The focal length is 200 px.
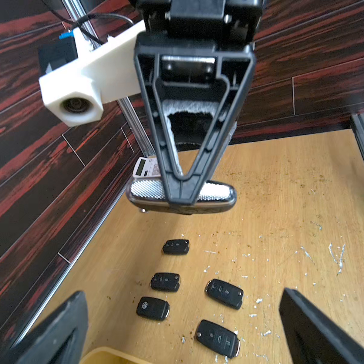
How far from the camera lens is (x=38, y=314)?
0.511m

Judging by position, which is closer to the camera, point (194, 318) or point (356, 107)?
point (194, 318)

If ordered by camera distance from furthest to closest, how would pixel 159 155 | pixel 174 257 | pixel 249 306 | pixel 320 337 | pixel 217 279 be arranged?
pixel 174 257, pixel 217 279, pixel 249 306, pixel 159 155, pixel 320 337

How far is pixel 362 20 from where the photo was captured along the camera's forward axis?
1.509 ft

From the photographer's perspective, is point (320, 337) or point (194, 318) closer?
point (320, 337)

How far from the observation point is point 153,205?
0.119 metres

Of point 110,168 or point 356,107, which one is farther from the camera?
point 110,168

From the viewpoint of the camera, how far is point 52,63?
0.133 metres

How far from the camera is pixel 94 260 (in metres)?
0.553

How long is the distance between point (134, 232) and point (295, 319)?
528mm

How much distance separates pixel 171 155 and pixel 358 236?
419 mm

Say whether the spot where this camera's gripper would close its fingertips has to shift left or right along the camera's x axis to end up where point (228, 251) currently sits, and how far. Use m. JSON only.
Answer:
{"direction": "right", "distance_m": 0.100}

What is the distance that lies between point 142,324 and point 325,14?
74.4cm

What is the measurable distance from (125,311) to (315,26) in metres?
0.743

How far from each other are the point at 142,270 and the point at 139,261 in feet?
0.086

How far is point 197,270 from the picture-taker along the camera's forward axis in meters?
0.431

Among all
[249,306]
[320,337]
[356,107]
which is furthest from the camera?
[356,107]

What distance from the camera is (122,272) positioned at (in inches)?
19.46

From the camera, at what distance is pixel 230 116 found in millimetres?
110

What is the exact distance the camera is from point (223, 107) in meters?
0.111

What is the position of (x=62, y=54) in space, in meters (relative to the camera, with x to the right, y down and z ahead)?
(-0.078, -0.078, 0.133)

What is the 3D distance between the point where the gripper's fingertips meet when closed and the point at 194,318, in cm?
32.7

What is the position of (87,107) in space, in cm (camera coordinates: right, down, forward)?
(-7.0, -5.1, 15.1)

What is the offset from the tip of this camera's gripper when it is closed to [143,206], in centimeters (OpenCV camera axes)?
(-2.3, -3.7, 2.8)

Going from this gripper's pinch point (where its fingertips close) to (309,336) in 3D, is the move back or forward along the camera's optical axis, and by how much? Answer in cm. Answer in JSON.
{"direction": "back", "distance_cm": 1.8}

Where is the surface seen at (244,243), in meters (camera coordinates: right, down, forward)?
(0.133, 0.123, 0.434)

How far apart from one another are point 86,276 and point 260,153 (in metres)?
0.582
